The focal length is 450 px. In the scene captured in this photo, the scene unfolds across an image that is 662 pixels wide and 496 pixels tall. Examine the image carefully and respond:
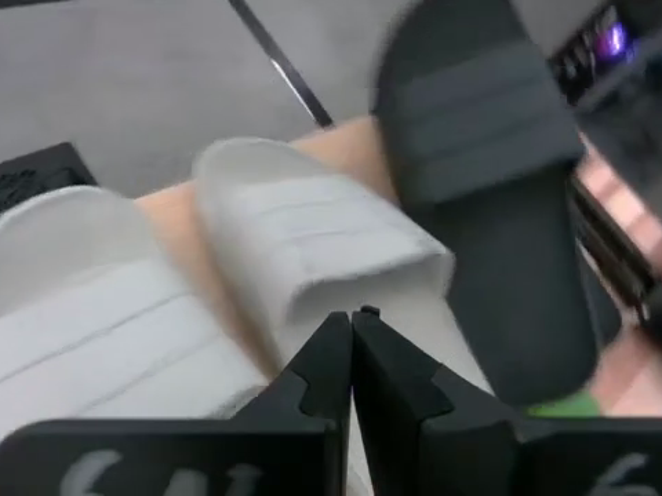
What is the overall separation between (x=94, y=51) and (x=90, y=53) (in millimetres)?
16

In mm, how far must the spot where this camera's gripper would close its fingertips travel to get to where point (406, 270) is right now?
104

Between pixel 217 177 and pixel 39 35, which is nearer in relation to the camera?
pixel 217 177

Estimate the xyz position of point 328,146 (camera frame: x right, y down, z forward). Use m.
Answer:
(-0.002, -0.070, 0.311)

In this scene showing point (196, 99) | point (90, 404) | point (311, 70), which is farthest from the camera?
point (311, 70)

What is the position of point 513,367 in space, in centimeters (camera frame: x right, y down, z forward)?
(9.6, 6.3, 24.0)

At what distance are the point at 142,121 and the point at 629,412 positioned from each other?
1438 mm

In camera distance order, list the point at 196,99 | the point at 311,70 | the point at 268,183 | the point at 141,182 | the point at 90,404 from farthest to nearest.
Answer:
the point at 311,70
the point at 196,99
the point at 141,182
the point at 268,183
the point at 90,404

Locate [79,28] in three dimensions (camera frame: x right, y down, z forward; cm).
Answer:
(-86.5, -75.7, 148.4)

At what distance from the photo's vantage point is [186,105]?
150.9 centimetres

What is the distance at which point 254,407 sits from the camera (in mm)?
62

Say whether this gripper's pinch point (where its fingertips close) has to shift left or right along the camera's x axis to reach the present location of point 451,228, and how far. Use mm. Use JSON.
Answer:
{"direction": "right", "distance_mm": 59}

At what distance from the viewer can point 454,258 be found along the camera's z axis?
9.56 inches

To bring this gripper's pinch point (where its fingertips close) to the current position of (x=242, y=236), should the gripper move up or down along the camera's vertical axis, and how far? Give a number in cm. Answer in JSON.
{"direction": "up", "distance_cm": 2.6}

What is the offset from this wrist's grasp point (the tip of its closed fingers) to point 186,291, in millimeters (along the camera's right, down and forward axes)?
(-61, -3, 63)

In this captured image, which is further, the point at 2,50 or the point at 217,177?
the point at 2,50

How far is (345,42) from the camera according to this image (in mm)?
1964

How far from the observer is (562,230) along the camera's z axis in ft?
0.82

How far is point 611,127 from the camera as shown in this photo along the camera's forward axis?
2075 millimetres

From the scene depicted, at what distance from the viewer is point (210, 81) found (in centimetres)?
159.0

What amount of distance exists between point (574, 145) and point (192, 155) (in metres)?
1.37

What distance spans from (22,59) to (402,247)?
164.7cm

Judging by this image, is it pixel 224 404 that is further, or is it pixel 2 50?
pixel 2 50

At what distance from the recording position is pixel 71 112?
134.0cm

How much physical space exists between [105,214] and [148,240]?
2.4 cm

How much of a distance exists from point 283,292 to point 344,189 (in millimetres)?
67

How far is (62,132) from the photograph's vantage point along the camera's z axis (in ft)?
4.27
